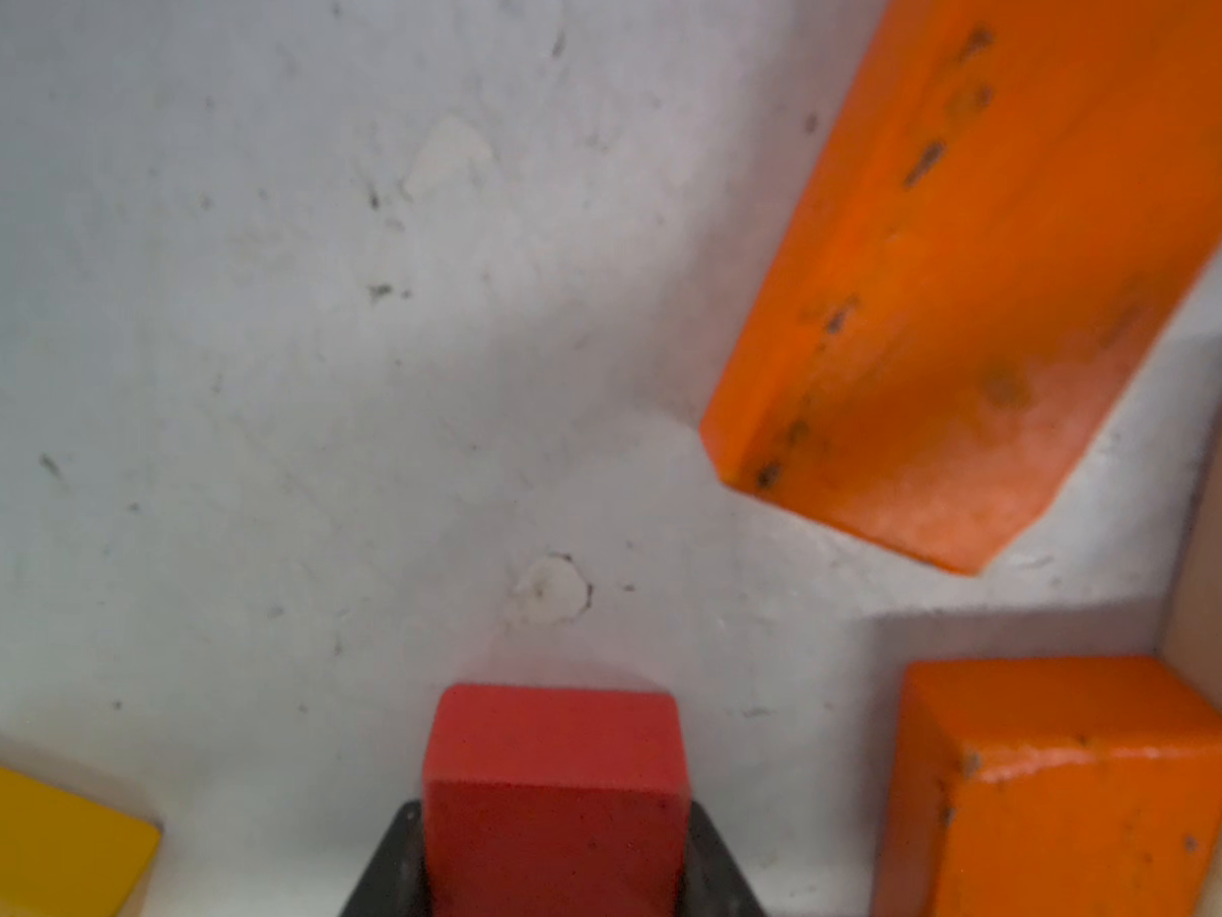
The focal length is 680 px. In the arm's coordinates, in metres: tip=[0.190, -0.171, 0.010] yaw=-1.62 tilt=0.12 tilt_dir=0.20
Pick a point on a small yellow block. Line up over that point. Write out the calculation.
Small yellow block: at (12, 867)
Spot straight below the gripper: (538, 833)
Offset right in the picture ≈ -0.068 m
Offset up in the picture ≈ 0.002 m
Picture right, in the arm's axes = (cos(yaw), sin(yaw)) = (cos(-1.62), sin(-1.62)) = (-0.049, -0.999)
Picture up, in the arm's axes = (-sin(yaw), cos(yaw)) = (0.999, -0.049)
Move = offset right × picture right + offset up × picture up = -0.068 × (-0.049, -0.999) + 0.002 × (0.999, -0.049) = (0.005, 0.068) m
Goal = tip + move = (0.190, -0.171) + (0.005, 0.068) = (0.195, -0.103) m
Distance to move = √(0.005² + 0.068²) = 0.068 m
Lined up to begin with (within 0.02 m)? 0.068 ≥ 0.02, so no
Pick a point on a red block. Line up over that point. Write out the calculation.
Red block: at (553, 770)
Spot straight below the gripper: (538, 833)
Offset right in the picture ≈ 0.002 m
Offset up in the picture ≈ 0.021 m
Picture right, in the arm's axes = (cos(yaw), sin(yaw)) = (cos(-1.62), sin(-1.62)) = (-0.049, -0.999)
Picture up, in the arm's axes = (-sin(yaw), cos(yaw)) = (0.999, -0.049)
Move = offset right × picture right + offset up × picture up = 0.002 × (-0.049, -0.999) + 0.021 × (0.999, -0.049) = (0.021, -0.003) m
Goal = tip + move = (0.190, -0.171) + (0.021, -0.003) = (0.211, -0.174) m
Distance to move = √(0.021² + (-0.003)²) = 0.021 m
Lined up to begin with (within 0.02 m)? 0.021 ≥ 0.02, so no
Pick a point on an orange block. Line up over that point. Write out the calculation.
Orange block: at (1062, 787)
Spot straight below the gripper: (538, 833)
Offset right in the picture ≈ 0.056 m
Offset up in the picture ≈ 0.023 m
Picture right, in the arm's axes = (cos(yaw), sin(yaw)) = (cos(-1.62), sin(-1.62)) = (-0.049, -0.999)
Picture up, in the arm's axes = (-sin(yaw), cos(yaw)) = (0.999, -0.049)
Move = offset right × picture right + offset up × picture up = 0.056 × (-0.049, -0.999) + 0.023 × (0.999, -0.049) = (0.020, -0.057) m
Goal = tip + move = (0.190, -0.171) + (0.020, -0.057) = (0.210, -0.228) m
Distance to move = √(0.020² + (-0.057)²) = 0.060 m
Lined up to begin with (within 0.02 m)? 0.060 ≥ 0.02, so no
